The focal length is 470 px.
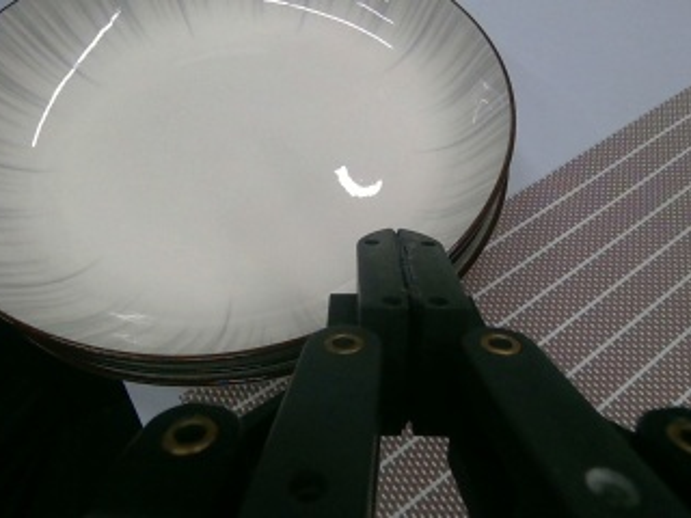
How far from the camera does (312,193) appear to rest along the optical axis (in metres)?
0.182

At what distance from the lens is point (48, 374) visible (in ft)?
0.735

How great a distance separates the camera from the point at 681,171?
191mm

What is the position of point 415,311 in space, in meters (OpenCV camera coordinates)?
(0.012, 0.009, 0.080)

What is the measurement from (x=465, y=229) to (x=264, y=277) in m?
0.070

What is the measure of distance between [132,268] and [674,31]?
0.290 meters

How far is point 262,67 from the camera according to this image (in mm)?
214

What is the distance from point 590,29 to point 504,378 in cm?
25.2

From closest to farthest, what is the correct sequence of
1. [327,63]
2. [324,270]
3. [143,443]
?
[143,443], [324,270], [327,63]

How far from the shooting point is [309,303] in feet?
0.526

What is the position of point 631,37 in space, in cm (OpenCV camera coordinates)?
(15.0, -11.6, 24.0)

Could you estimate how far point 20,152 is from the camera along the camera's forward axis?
187mm

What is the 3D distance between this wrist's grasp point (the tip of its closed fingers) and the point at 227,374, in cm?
4.9

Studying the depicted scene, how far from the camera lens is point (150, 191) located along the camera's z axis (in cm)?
18.4

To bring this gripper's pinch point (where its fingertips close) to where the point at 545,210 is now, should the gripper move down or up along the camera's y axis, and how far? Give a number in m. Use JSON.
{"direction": "up", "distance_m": 0.026}

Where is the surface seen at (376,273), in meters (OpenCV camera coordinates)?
(0.006, 0.003, 0.091)

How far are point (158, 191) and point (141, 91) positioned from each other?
0.185 feet

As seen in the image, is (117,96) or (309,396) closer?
(309,396)

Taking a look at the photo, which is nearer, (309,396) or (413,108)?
(309,396)

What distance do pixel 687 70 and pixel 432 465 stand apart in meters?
0.230

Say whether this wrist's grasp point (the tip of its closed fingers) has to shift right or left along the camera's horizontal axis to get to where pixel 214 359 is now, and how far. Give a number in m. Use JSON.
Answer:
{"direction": "left", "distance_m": 0.044}

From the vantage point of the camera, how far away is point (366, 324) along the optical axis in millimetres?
80

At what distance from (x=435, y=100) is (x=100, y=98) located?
14.5cm

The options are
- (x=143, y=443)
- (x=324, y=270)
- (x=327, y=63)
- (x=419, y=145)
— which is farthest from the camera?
(x=327, y=63)

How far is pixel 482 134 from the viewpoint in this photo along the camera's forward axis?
0.561 feet

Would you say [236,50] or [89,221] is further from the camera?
[236,50]

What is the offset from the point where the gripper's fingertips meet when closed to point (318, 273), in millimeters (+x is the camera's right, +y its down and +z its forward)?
(-21, -1, 54)
